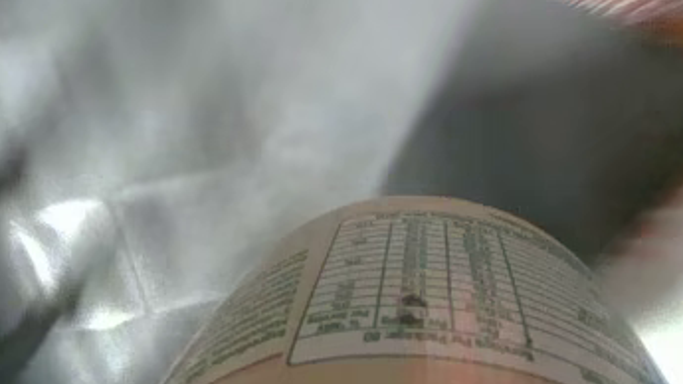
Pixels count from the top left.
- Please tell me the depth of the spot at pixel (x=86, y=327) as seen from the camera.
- 6.8 inches
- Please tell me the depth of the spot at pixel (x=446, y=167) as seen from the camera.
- 6.1 inches
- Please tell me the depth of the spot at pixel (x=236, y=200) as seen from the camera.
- 6.4 inches
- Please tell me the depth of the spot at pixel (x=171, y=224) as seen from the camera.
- 6.5 inches
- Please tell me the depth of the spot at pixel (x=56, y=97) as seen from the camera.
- 6.2 inches
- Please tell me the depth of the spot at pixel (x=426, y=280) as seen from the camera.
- 2.9 inches
